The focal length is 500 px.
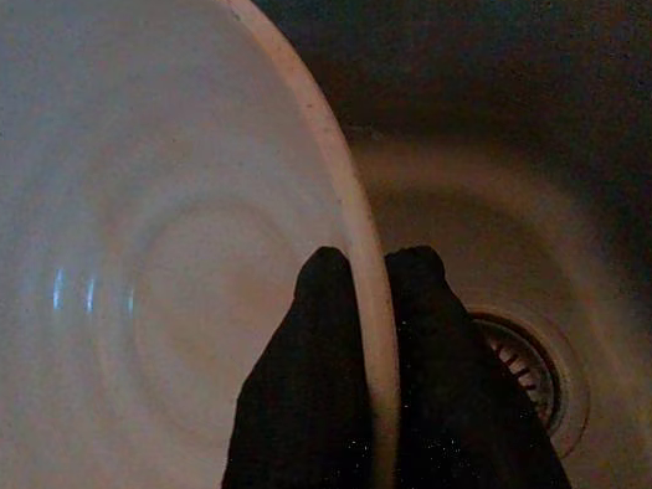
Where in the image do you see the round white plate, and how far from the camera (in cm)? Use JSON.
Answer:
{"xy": [122, 315], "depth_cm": 15.1}

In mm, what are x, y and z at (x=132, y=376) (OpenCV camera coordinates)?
(-57, 39, 148)

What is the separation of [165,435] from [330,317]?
3.76 inches

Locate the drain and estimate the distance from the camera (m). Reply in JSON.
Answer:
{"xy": [530, 370], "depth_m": 0.285}

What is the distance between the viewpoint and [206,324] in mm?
133

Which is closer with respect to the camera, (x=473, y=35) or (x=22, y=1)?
(x=22, y=1)

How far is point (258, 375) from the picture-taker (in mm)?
65

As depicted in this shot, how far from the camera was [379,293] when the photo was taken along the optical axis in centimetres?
6.8

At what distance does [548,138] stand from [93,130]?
24.5 centimetres

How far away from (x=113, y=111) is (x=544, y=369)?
0.259 m

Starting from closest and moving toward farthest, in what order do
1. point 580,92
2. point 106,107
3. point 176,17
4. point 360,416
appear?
1. point 360,416
2. point 176,17
3. point 106,107
4. point 580,92

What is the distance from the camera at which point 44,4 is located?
114mm

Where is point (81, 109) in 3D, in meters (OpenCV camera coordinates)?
(-0.068, -0.037, 0.136)

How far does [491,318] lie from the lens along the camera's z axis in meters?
0.300

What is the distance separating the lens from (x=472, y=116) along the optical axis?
29.4 cm

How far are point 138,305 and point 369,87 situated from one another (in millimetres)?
199

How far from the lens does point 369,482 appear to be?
0.209 feet

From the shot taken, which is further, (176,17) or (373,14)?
(373,14)

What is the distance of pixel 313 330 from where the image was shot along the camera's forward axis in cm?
6.8
